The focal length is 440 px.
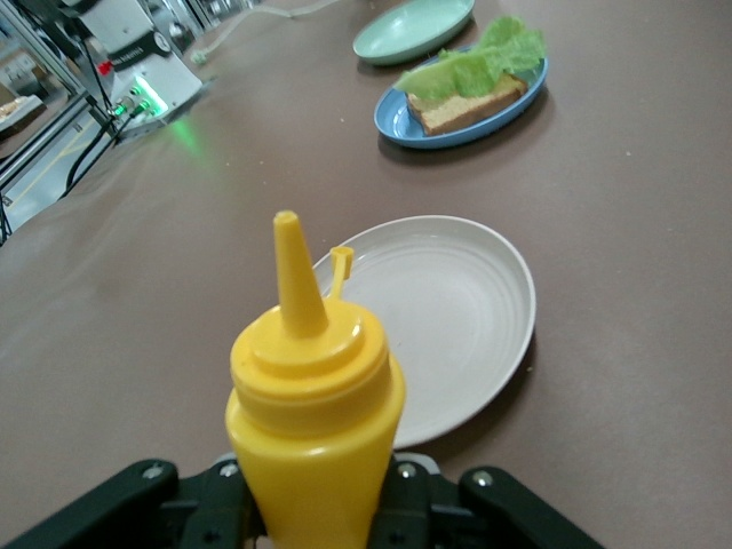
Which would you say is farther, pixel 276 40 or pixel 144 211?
pixel 276 40

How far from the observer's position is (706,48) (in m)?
0.416

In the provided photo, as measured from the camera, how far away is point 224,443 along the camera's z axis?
12.92 inches

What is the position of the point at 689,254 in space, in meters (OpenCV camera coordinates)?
(0.207, -0.015, 0.284)

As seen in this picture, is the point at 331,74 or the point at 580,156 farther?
the point at 331,74

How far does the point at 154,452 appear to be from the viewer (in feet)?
1.140

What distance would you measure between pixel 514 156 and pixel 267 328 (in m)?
0.375

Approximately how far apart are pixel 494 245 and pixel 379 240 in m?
0.102

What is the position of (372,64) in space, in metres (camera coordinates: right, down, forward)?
(0.005, -0.346, 0.718)

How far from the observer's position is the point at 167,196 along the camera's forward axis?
68.3 centimetres

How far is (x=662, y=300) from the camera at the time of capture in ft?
0.887

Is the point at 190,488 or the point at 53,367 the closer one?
the point at 190,488

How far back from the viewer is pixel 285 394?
0.312 ft

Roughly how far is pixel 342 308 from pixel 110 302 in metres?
0.522

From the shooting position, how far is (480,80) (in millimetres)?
480

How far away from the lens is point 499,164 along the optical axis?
1.380 feet

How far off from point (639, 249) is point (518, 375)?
12.4 centimetres

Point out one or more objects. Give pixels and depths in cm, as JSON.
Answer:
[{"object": "yellow mustard squeeze bottle", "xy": [312, 406], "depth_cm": 9.5}]
